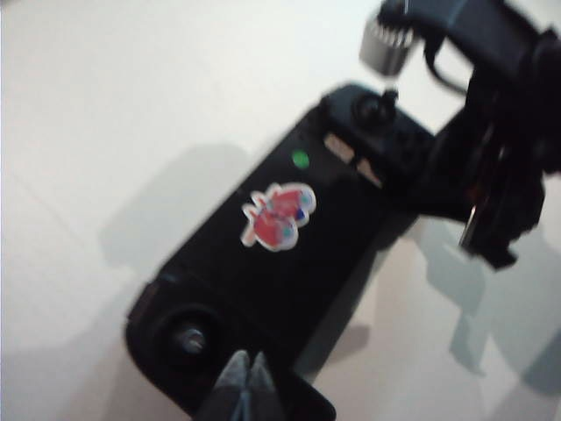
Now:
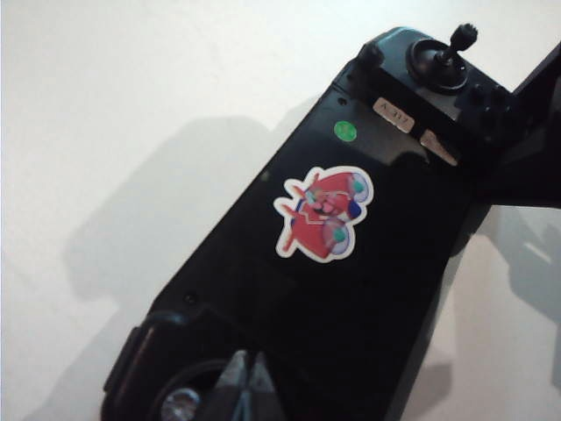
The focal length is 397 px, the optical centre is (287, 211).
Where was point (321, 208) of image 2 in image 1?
[276, 214]
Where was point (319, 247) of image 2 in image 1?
[272, 241]
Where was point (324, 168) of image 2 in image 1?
[281, 185]
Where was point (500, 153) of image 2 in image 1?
[412, 178]
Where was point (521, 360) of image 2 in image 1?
[427, 331]
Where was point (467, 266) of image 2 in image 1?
[392, 259]
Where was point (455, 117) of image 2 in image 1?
[382, 152]
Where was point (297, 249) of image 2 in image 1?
[256, 241]
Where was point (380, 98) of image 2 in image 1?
[331, 135]
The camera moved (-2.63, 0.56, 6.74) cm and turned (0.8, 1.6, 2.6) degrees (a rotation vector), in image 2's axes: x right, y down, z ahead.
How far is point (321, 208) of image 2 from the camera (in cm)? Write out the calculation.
Same point in image 1: (276, 214)
Lens distortion: small
Corrected for the turn = (276, 214) rotated by (-0.8, -1.6, -2.6) degrees = (265, 220)
Disparity in x = 265 - 321 = -56 px
Pixels from centre = 265 - 287 = -22 px
Depth = (focal length · move right - pixels from centre · move ahead) / disparity = (397 · (-2.63) - (-22) · 6.74) / (-56) = (-1044.11 - (-148.28)) / (-56) = -895.83 / (-56) = 16.0 cm
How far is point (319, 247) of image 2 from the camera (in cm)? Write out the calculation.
Same point in image 1: (272, 241)
Lens distortion: small
Corrected for the turn = (272, 241) rotated by (-0.8, -1.6, -2.6) degrees = (262, 248)
Disparity in x = 262 - 319 = -57 px
Pixels from centre = 262 - 287 = -25 px
Depth = (focal length · move right - pixels from centre · move ahead) / disparity = (397 · (-2.63) - (-25) · 6.74) / (-57) = (-1044.11 - (-168.5)) / (-57) = -875.61 / (-57) = 15.4 cm
